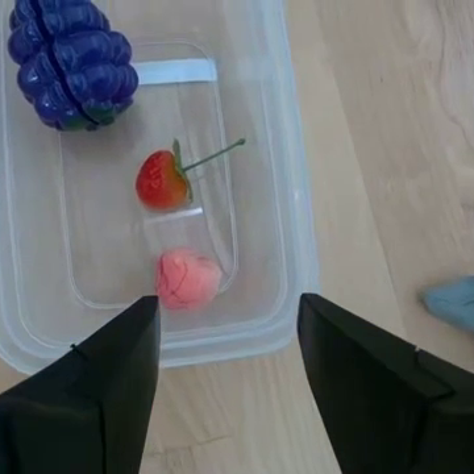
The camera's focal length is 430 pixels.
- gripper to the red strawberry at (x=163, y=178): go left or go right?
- left
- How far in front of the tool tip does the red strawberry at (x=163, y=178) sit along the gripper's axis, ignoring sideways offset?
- 0.090 metres forward.
